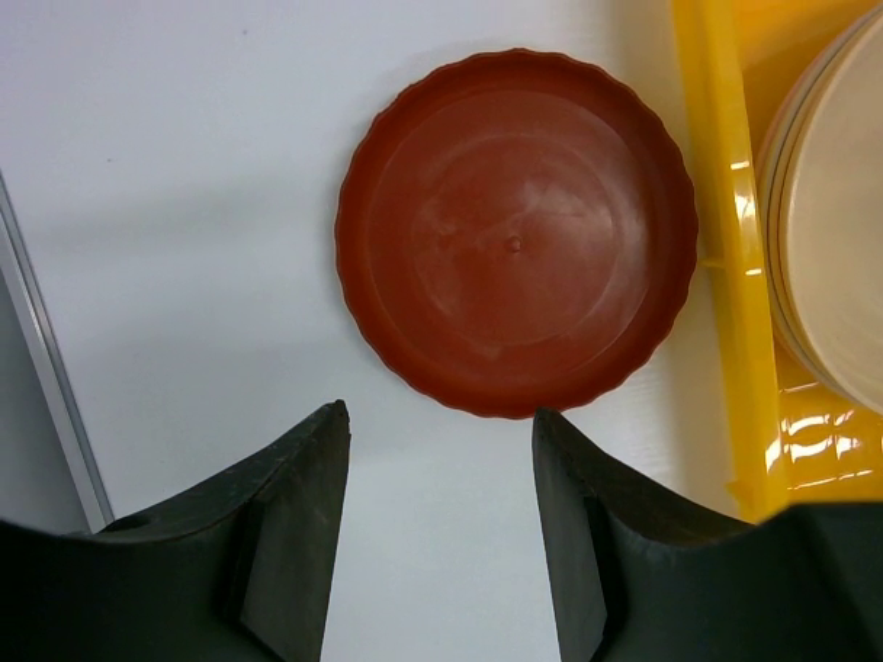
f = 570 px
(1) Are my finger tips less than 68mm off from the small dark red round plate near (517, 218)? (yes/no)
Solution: no
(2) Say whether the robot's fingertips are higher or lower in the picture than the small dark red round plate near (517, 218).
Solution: lower
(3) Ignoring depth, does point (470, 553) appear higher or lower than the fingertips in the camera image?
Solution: lower
